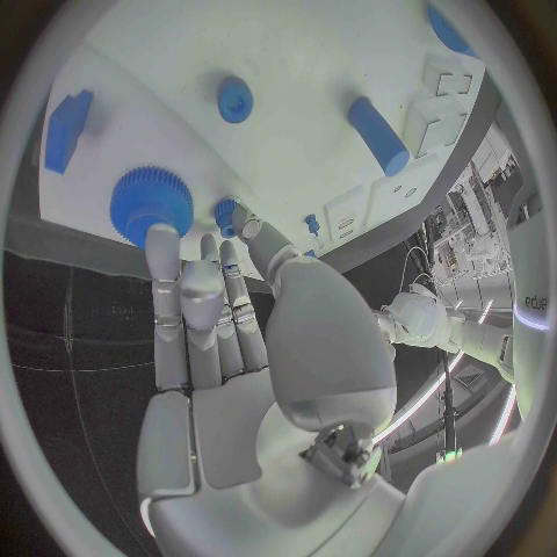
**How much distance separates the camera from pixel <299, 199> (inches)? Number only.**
5.7

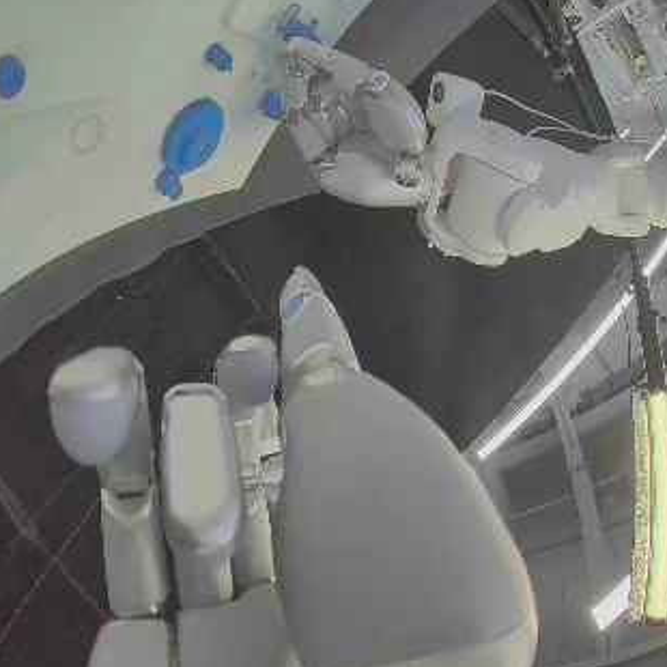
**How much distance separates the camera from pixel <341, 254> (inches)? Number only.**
44.4

